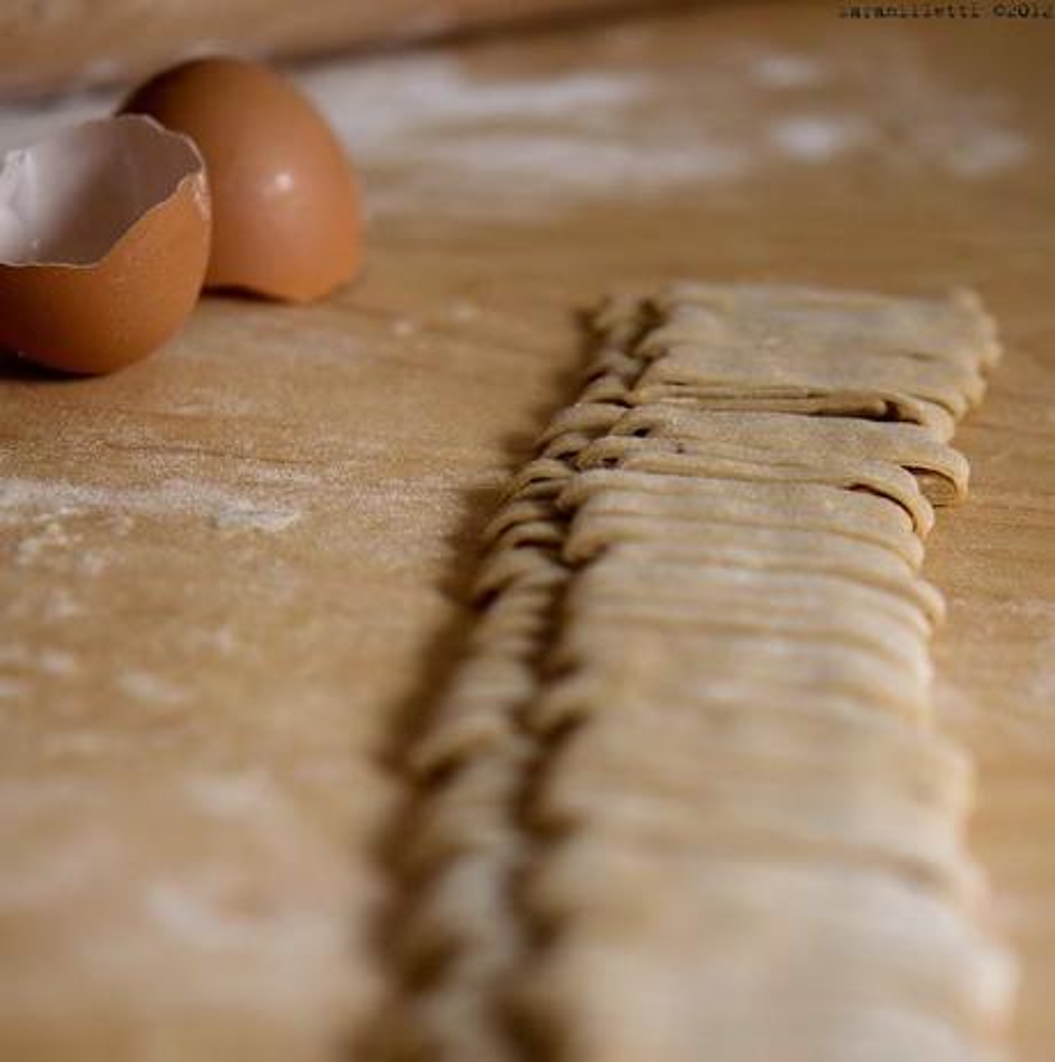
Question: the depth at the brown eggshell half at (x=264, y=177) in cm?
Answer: 40.3 centimeters.

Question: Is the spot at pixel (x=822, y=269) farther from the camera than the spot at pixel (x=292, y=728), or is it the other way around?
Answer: The spot at pixel (x=822, y=269).

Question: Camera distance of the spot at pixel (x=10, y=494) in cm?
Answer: 36.1 centimeters.

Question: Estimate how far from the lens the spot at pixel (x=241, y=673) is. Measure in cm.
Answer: 32.8 centimeters.

